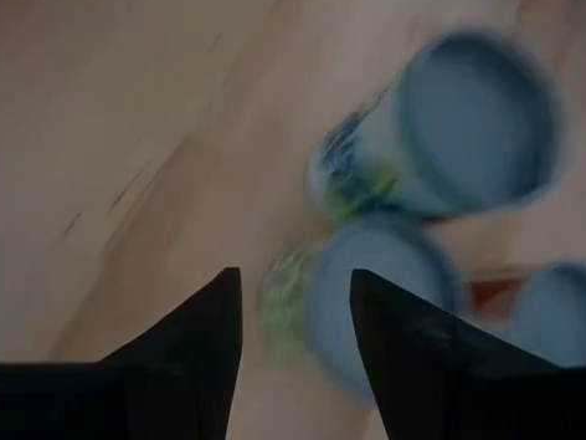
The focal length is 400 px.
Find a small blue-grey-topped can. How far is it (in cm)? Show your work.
Pixel: (446, 152)
Opposite edges: (427, 46), (435, 215)
Size in the image = √((435 - 427)² + (215 - 46)²) = 169 px
Real size ≈ 5.7 cm
Depth = focal length · real size / size in the image = 400 · 5.7 / 169 = 13.5 cm
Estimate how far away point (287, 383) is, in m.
0.182
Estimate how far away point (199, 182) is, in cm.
18.7
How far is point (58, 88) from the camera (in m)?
0.177
